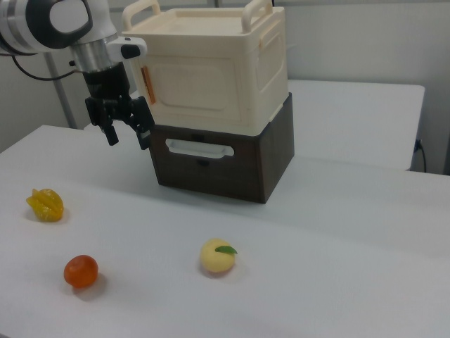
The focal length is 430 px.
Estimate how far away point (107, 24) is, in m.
0.737
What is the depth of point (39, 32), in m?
0.629
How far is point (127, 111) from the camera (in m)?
0.802
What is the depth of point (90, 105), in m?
0.846
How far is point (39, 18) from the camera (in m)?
0.623
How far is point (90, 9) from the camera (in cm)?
70.1
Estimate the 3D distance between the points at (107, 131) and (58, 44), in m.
0.240
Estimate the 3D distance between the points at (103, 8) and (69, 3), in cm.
8.1
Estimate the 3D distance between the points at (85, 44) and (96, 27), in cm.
3.3
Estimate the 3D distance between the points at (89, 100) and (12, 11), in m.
0.236
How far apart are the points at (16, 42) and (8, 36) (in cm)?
1.4
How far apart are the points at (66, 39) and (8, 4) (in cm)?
9.3
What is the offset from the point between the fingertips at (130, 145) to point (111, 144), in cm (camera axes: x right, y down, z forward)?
-4.3, -0.2, 1.6
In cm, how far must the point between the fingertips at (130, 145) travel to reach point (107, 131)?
5.5
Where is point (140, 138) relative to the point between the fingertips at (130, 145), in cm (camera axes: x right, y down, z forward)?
3.0, -1.1, -4.5
